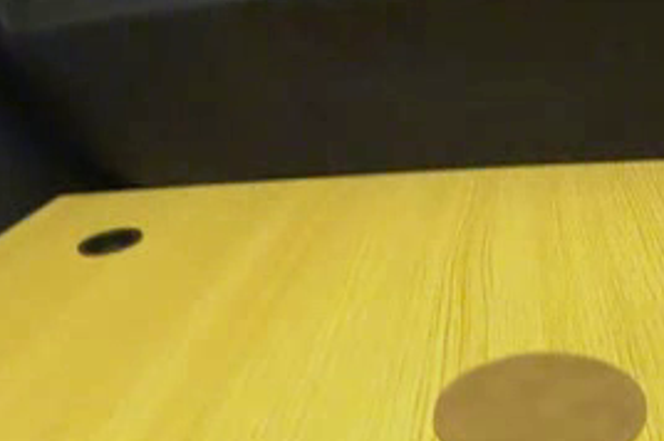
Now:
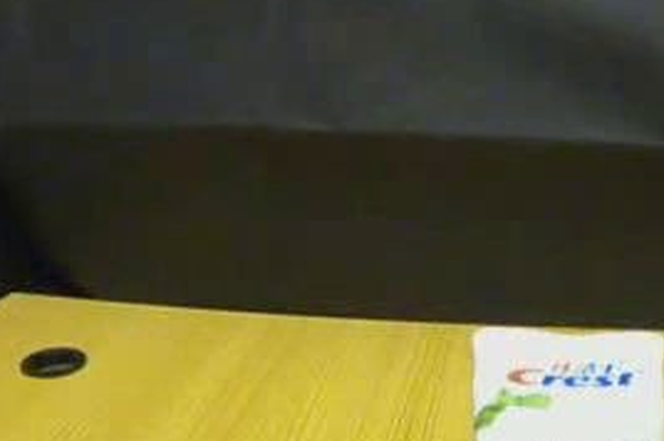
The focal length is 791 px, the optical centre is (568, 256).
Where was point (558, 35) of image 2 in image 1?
out of view
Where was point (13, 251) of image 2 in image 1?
[58, 154]
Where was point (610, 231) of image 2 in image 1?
[642, 69]
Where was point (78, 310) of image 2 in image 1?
[126, 200]
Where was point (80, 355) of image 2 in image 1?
[135, 232]
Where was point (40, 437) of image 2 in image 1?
[111, 299]
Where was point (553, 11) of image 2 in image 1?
out of view
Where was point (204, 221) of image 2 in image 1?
[249, 95]
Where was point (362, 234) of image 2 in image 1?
[405, 90]
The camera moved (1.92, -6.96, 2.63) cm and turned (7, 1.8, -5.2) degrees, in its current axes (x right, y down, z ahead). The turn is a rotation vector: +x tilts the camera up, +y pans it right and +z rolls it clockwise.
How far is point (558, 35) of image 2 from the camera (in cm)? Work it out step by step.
Same point in image 1: out of view, so can't triangulate
Depth: about 58.1 cm
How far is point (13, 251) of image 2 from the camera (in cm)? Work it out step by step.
Same point in image 1: (58, 154)
Lens distortion: too large to triangulate
Depth: about 58.4 cm
